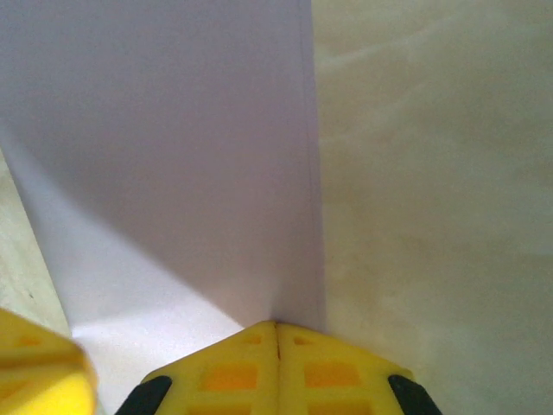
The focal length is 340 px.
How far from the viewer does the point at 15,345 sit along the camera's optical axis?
82mm

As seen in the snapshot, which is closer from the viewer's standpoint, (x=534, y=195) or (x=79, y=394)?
(x=534, y=195)

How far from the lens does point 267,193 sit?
7.8cm

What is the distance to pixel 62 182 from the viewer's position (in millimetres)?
128

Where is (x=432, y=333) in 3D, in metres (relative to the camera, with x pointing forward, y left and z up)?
(0.067, -0.031, -0.024)

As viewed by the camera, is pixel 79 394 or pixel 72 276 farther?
pixel 72 276

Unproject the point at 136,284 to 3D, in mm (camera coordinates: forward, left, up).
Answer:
(122, 51, -27)

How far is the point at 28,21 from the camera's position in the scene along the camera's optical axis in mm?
105

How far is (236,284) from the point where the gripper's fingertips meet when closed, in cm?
1.9

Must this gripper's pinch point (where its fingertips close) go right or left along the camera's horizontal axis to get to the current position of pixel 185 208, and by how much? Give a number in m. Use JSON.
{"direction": "left", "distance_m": 0.026}

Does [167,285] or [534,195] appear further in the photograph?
[167,285]

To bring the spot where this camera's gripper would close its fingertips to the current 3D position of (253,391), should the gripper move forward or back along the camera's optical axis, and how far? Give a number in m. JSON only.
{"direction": "back", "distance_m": 0.034}

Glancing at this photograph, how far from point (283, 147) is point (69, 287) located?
0.462 ft

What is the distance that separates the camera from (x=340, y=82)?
2.38 inches

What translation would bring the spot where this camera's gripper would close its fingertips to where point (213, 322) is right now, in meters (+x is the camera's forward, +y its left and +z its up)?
(0.012, 0.020, 0.001)

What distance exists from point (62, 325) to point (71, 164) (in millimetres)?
109

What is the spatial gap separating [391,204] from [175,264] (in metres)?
0.07

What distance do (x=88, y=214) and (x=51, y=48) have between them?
5.6 cm

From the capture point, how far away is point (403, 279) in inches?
2.62

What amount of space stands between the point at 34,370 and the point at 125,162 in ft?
0.19

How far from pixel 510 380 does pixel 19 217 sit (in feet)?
0.66

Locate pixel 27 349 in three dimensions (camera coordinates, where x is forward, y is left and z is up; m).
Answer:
(0.081, 0.060, -0.033)

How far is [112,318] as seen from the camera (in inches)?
5.66

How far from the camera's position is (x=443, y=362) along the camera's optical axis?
68 mm

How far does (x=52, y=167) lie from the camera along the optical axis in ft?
0.42

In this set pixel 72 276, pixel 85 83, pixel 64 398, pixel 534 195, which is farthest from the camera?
pixel 72 276

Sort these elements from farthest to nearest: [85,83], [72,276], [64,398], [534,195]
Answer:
[72,276], [85,83], [64,398], [534,195]
